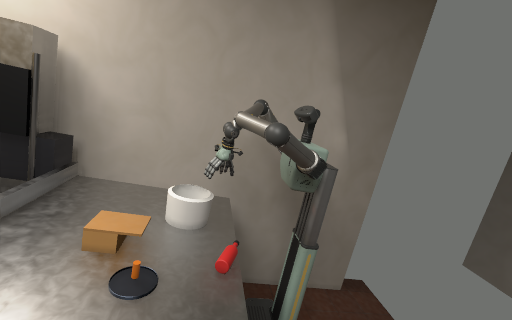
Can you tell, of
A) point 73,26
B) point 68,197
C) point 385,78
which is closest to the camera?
point 68,197

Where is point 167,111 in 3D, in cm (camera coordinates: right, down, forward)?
(-70.3, -38.5, 197.4)

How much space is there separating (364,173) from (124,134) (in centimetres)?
215.1

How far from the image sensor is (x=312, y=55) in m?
2.052

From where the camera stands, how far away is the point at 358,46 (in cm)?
209.6

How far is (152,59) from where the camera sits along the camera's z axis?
6.137ft

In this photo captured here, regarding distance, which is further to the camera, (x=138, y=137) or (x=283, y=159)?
(x=138, y=137)

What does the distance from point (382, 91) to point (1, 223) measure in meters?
2.708

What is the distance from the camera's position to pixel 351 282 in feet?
9.382

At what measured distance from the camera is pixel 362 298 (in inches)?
103.41

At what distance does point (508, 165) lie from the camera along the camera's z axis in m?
3.619

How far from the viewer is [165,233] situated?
4.521ft

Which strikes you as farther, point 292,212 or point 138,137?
point 292,212

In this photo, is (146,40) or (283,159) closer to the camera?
(283,159)

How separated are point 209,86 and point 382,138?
1643mm

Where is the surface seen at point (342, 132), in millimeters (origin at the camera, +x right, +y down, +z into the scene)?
(785, -250, 2255)

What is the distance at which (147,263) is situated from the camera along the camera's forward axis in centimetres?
111.6

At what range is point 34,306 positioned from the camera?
80.7 centimetres

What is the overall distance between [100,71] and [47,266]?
1411 mm

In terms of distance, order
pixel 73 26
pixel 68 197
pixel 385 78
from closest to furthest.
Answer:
1. pixel 68 197
2. pixel 73 26
3. pixel 385 78

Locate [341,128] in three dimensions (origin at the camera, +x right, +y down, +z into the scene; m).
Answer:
(0.772, -0.284, 2.245)

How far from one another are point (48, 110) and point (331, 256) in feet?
8.883

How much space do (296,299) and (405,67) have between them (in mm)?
2111
